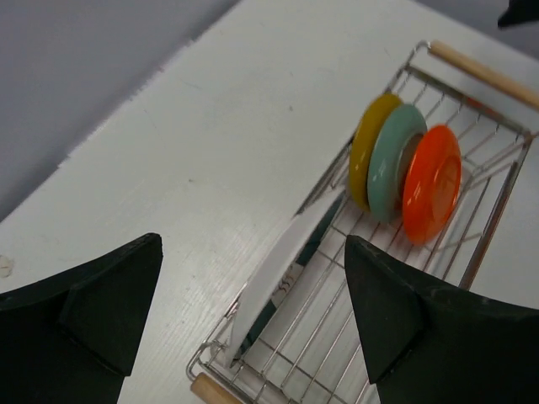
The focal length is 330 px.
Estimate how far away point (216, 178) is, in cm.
49.5
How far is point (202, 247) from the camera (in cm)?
45.4
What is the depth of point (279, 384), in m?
0.392
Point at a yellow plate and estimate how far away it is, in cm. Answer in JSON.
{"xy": [370, 147], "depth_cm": 36.1}
